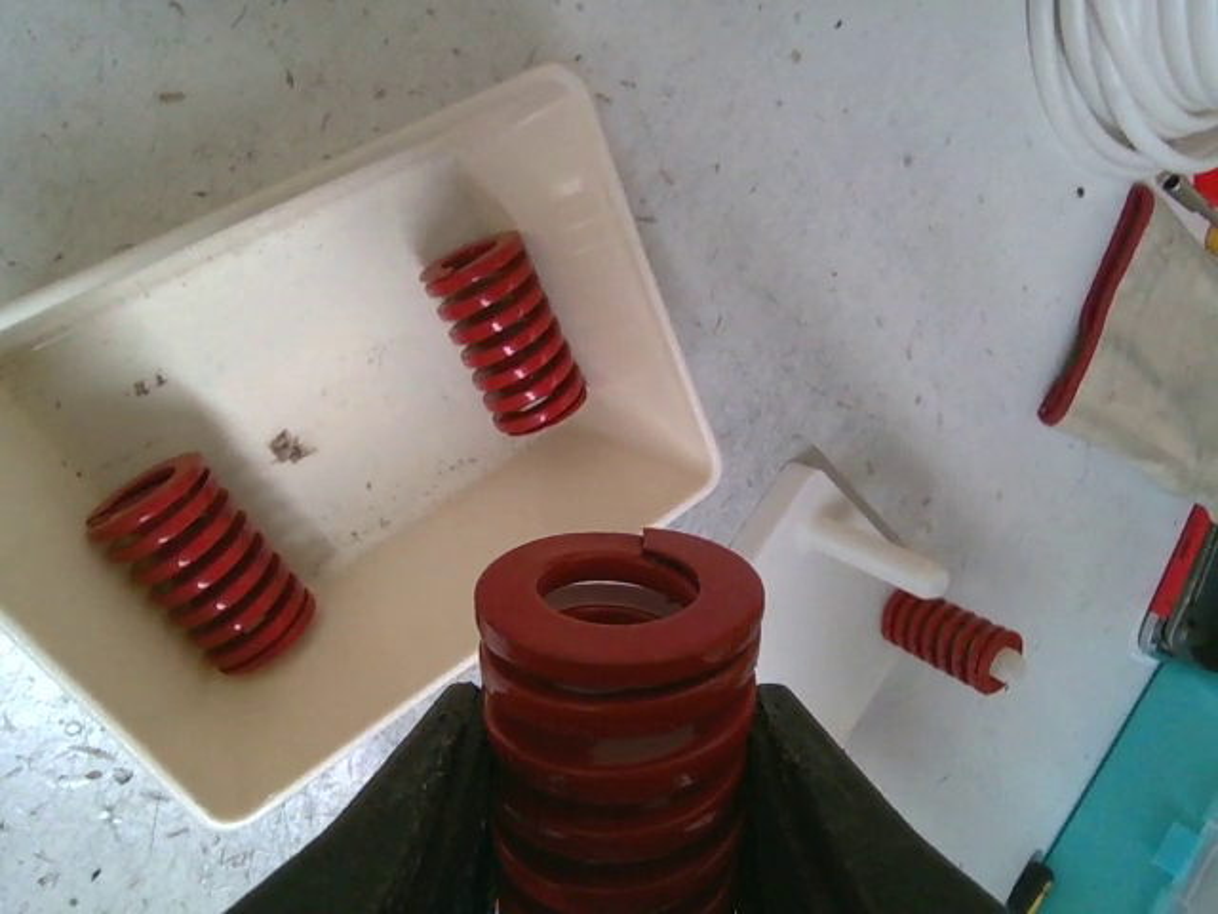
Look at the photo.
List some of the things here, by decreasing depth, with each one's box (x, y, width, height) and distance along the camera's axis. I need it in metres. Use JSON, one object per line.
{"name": "beige fabric pouch", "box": [1039, 185, 179, 327], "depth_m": 0.401}
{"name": "white plastic peg stand", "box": [733, 461, 215, 287], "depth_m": 0.316}
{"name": "white coiled cable", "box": [1028, 0, 190, 179], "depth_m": 0.310}
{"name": "cream plastic tray", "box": [0, 67, 719, 758], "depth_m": 0.198}

